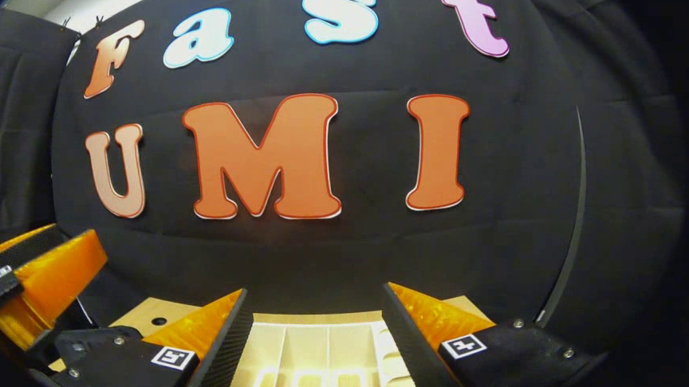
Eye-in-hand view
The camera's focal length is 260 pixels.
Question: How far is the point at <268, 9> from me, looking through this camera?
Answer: It's roughly 18.7in from the lens.

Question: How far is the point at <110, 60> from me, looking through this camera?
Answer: It's roughly 17.6in from the lens.

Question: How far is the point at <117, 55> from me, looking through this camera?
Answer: It's roughly 17.6in from the lens.

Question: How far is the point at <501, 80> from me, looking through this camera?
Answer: It's roughly 21.5in from the lens.

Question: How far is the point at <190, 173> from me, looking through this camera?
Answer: It's roughly 21.3in from the lens.

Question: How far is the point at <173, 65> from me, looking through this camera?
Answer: It's roughly 19.0in from the lens.

